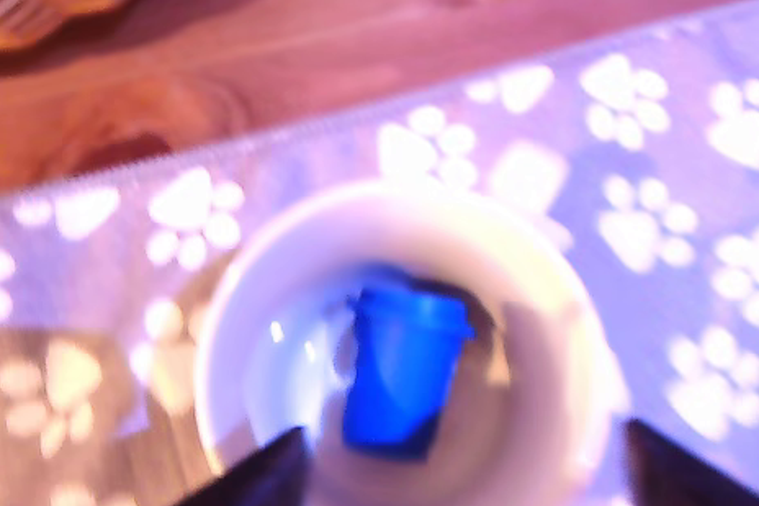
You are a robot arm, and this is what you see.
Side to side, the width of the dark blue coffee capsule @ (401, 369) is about 2.6cm.
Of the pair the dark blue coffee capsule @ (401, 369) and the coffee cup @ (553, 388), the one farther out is the dark blue coffee capsule.
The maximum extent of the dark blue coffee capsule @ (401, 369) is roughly 4.6cm.
